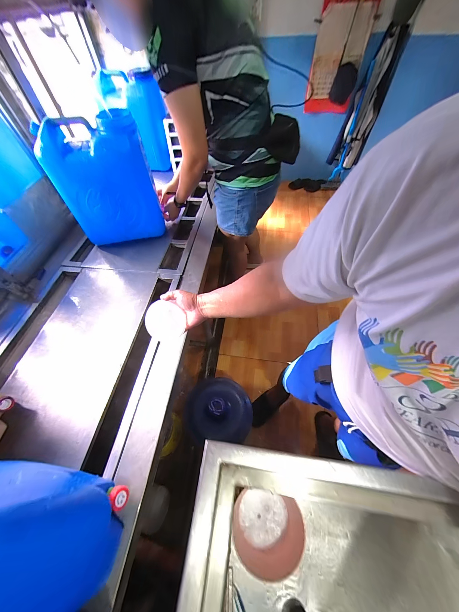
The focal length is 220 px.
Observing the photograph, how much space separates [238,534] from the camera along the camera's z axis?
0.521 metres

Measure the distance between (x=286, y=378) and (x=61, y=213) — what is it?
1299 millimetres

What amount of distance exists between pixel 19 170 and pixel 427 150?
1.383m

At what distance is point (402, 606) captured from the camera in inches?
20.90

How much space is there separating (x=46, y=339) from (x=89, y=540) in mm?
625

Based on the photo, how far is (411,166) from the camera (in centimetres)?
14.6

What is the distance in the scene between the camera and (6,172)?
0.898 meters

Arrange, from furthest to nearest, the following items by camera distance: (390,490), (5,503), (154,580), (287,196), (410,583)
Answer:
(287,196) > (154,580) > (410,583) > (390,490) > (5,503)

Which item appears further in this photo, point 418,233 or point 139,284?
point 139,284

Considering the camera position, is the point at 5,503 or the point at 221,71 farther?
the point at 221,71

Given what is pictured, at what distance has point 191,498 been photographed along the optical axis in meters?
1.104

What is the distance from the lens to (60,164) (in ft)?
2.392

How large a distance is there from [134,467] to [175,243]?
84.1 cm

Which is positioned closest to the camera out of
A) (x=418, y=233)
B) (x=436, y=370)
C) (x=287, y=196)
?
(x=418, y=233)

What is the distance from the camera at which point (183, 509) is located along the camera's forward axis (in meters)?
1.065

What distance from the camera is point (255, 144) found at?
72.2cm

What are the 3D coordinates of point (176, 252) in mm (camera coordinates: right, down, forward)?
(-248, -251, 1025)

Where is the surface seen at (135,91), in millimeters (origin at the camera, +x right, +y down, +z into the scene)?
(-492, -1124, 1153)

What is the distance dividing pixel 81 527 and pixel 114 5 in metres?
1.254

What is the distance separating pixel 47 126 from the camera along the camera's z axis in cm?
69.6

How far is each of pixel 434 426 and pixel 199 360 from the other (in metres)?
1.272

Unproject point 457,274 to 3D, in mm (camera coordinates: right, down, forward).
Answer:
(151, -21, 146)

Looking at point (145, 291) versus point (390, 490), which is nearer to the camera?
point (390, 490)
